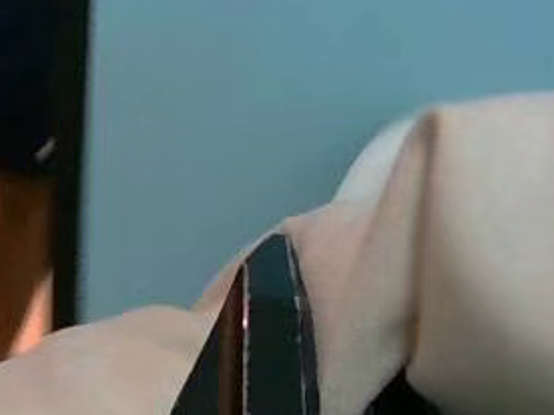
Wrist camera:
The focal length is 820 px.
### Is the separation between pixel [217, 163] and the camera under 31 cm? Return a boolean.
False

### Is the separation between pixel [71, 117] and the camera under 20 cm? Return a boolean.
False

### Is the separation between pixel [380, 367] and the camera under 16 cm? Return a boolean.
True

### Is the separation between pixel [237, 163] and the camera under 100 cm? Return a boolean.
True

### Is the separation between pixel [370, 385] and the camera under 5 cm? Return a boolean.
False

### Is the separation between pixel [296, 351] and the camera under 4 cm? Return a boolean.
False

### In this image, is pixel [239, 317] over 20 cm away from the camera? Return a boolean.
False

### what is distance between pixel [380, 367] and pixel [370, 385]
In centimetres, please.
0.2 cm.

